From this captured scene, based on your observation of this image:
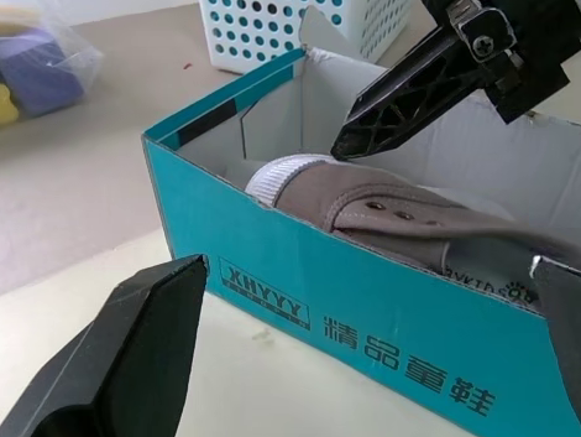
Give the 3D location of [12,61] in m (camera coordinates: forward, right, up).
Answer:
(0.392, -0.210, 0.119)

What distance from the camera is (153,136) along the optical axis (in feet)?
0.733

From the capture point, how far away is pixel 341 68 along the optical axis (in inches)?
11.73

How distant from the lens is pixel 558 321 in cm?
8.7

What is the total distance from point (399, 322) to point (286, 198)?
0.243ft

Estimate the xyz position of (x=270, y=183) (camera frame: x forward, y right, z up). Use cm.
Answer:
(22.7, -0.9, 1.6)

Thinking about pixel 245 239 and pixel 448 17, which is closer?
pixel 448 17

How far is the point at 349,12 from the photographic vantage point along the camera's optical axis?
1.306ft

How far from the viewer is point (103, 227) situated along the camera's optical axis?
31.1 cm

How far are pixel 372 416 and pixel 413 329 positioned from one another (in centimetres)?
5.4

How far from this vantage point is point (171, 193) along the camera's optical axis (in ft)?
0.742

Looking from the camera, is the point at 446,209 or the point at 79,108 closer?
the point at 446,209

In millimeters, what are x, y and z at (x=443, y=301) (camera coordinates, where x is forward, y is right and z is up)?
(163, 52, -29)

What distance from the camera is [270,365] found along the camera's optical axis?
8.98 inches

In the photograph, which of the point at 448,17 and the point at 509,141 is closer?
the point at 448,17

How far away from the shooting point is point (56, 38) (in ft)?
1.360

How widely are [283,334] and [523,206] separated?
149 millimetres

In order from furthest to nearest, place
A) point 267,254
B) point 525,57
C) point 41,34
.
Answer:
point 41,34
point 267,254
point 525,57

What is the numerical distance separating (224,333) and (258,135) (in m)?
0.115

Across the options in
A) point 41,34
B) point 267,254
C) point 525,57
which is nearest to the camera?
point 525,57

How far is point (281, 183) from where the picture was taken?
0.733 ft

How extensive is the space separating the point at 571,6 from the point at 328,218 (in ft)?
0.379
